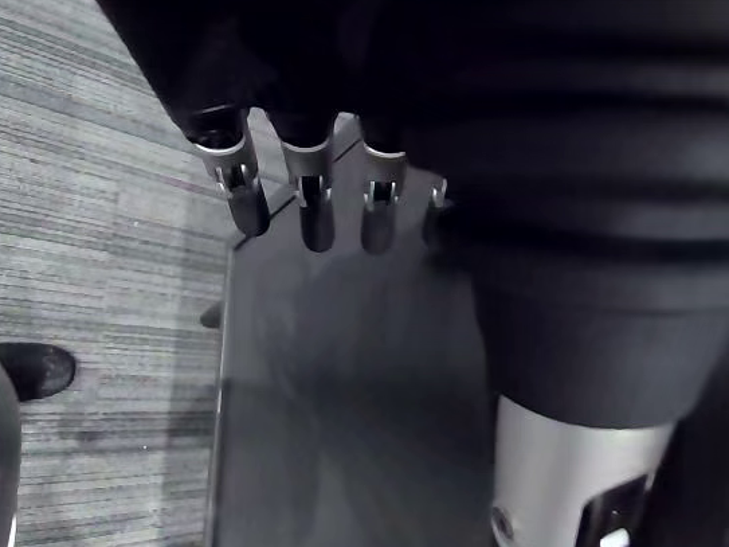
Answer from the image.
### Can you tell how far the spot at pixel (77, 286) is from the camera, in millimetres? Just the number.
554

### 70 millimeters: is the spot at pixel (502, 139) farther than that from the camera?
nope

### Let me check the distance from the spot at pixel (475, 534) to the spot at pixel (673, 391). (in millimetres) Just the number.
109

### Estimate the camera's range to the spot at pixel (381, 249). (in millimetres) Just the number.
173

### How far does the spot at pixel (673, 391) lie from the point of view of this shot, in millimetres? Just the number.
56

